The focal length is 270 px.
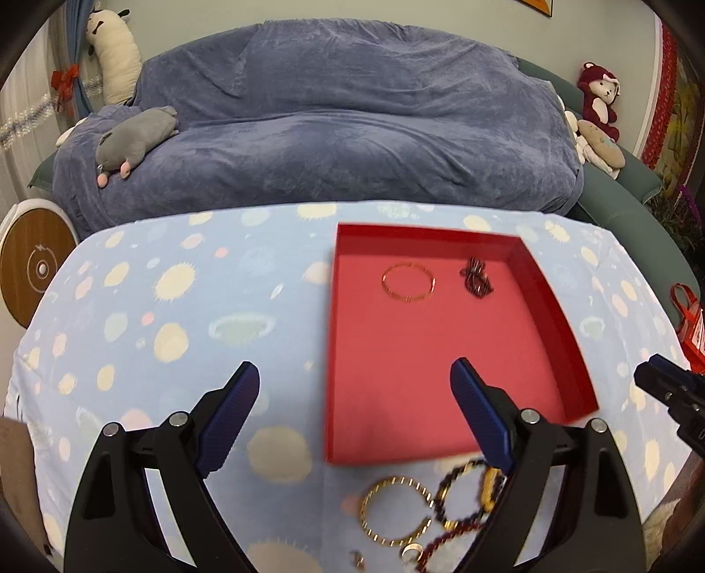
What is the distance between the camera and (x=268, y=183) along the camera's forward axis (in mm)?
745

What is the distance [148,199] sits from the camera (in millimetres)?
687

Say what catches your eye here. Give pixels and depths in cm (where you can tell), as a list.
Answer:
- red bag (692, 326)
- dark beaded bracelet (476, 279)
- blue-grey cover (335, 132): 77.1 cm
- thin gold bangle (408, 281)
- grey plush (132, 141)
- gold chain bracelet (395, 511)

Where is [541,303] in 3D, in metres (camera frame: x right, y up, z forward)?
(0.221, -0.019, 0.262)

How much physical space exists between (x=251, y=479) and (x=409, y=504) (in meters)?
0.126

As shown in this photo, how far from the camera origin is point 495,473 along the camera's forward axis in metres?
0.163

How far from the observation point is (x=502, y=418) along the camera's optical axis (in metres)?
0.070

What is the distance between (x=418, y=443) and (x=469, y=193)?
0.854 metres

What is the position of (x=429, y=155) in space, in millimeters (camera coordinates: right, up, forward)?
(245, 420, 770)

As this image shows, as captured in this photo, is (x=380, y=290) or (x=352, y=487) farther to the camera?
(x=380, y=290)

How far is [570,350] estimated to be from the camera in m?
0.205

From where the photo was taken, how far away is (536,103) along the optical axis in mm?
862

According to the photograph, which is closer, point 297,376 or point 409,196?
point 297,376

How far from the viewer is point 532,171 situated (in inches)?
31.81

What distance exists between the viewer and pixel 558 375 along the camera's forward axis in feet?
0.718

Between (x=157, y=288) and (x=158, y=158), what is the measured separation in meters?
0.761

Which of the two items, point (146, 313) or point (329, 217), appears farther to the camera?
point (329, 217)

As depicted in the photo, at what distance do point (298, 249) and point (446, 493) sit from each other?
316 mm
